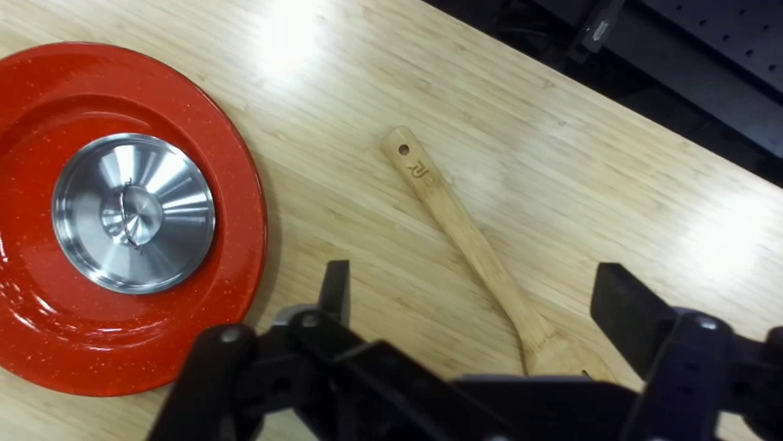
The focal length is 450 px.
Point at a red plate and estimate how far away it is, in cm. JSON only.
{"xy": [96, 342], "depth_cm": 33.9}
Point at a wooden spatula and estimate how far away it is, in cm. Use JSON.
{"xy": [555, 354], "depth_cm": 34.6}
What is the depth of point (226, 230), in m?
0.333
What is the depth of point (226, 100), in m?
0.339
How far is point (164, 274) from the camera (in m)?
0.338
